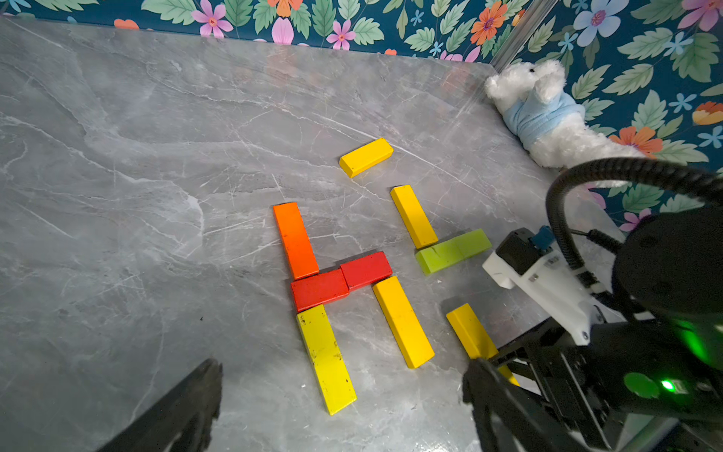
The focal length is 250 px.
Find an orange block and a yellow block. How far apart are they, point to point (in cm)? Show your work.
Orange block: at (297, 245), depth ≈ 28.8 cm
Yellow block: at (325, 353), depth ≈ 24.7 cm
Offset across the image ≈ 10.2 cm
Depth offset = 28.8 − 24.7 = 4.1 cm
Total distance = √(offset across the image² + depth offset²) = √(10.2² + 4.1²) = 11.0 cm
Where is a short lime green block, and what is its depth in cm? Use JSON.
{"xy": [443, 255], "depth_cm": 33.8}
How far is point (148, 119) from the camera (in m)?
0.328
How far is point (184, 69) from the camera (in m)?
0.384
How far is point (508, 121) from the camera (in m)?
0.536
